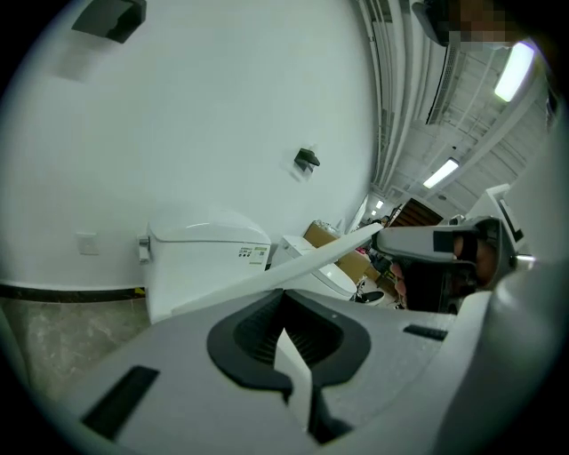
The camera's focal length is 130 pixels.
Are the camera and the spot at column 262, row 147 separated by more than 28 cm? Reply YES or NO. YES
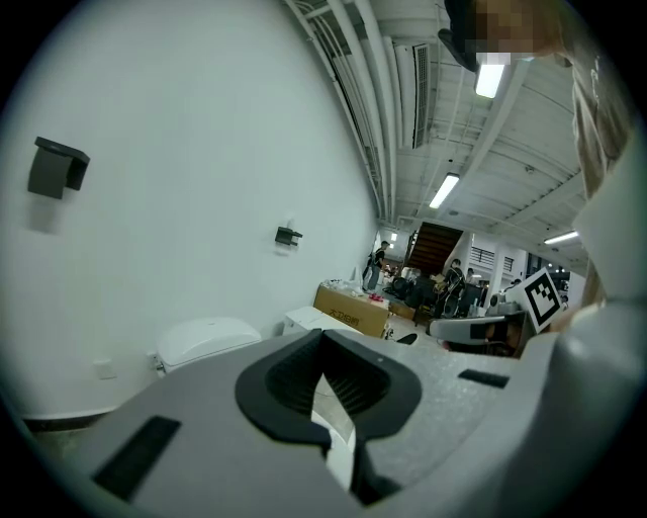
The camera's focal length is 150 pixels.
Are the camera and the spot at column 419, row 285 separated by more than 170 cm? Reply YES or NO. YES
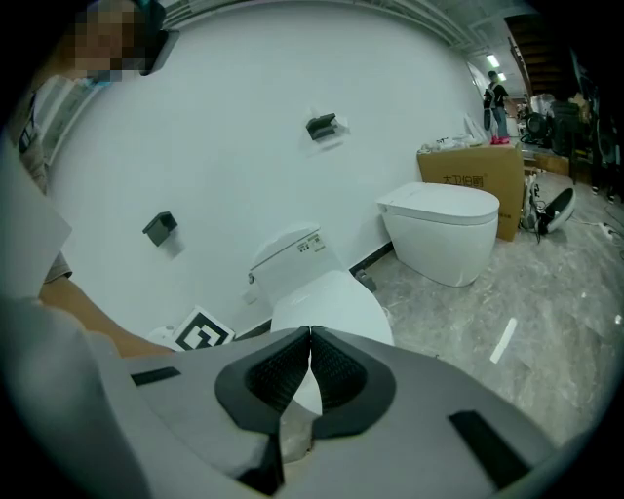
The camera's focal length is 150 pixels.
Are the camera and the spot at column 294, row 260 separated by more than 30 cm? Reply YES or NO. YES
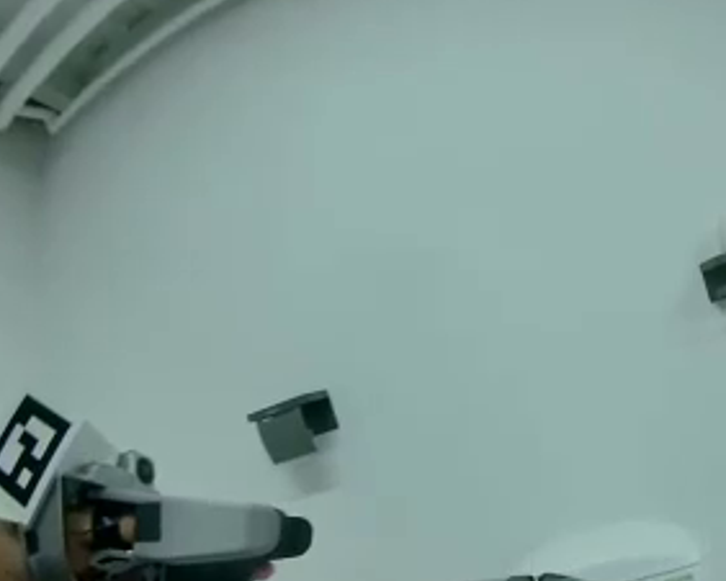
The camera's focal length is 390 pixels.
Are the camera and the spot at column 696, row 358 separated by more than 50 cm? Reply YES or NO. YES
